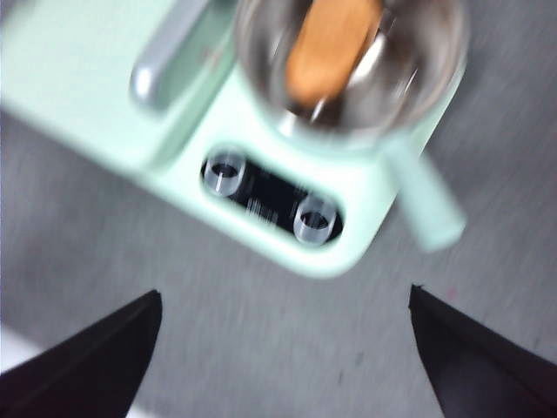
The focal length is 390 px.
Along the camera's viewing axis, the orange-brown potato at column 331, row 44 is 10.7 inches out.
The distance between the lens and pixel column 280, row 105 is 10.5 inches.
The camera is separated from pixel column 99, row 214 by 15.8 inches.
